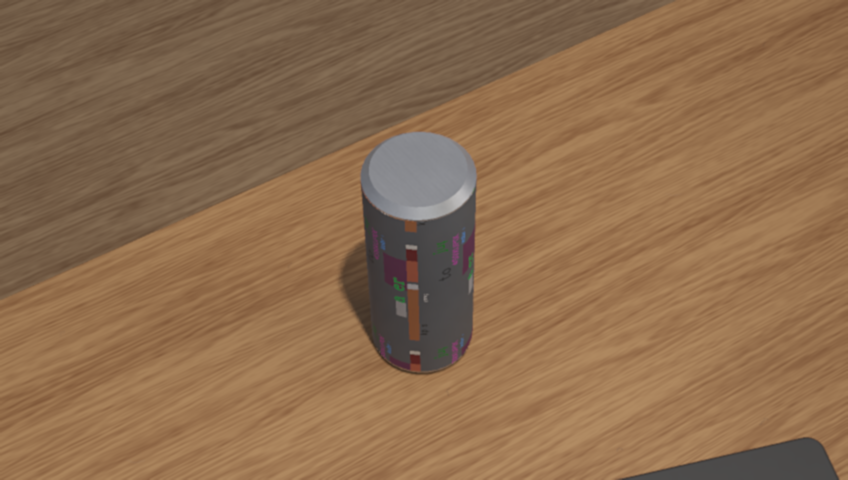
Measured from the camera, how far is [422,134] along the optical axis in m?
0.645

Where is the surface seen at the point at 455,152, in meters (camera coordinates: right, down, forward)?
(0.014, -0.040, 0.638)

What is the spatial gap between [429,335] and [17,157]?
1208 millimetres

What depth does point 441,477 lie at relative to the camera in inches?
26.98

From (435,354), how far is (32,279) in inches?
41.57

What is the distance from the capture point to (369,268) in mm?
676

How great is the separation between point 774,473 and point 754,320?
0.099 m

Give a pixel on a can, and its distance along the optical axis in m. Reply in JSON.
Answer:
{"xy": [420, 249], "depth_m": 0.636}

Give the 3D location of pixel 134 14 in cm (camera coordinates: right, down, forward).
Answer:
(-40.2, -31.3, 193.1)

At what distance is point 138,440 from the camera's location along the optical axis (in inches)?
27.58

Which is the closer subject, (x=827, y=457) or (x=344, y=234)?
(x=827, y=457)

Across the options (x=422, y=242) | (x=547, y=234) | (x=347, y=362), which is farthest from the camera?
(x=547, y=234)

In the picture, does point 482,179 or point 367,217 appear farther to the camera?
point 482,179

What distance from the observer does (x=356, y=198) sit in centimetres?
79.6

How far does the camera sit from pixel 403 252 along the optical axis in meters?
0.639

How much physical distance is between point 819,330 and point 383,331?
0.232 m

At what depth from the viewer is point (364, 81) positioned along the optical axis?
1.845 m

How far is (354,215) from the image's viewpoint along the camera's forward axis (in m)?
0.788
